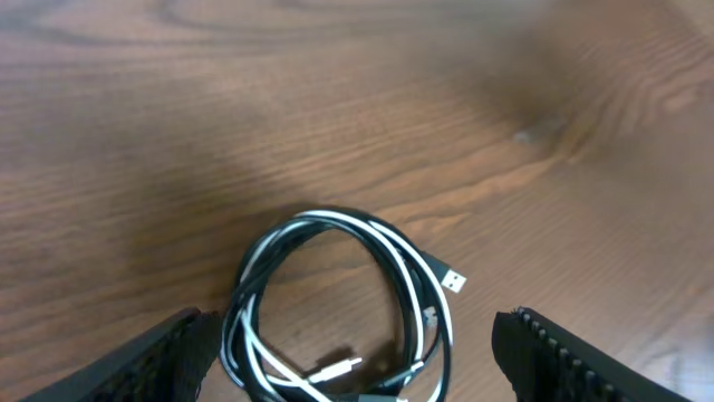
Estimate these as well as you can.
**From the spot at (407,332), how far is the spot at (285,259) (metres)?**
Approximately 0.089 m.

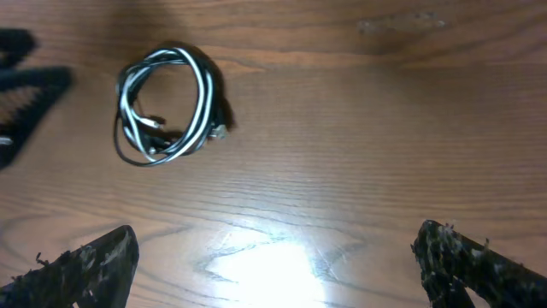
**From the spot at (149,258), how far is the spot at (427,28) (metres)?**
Approximately 0.400 m.

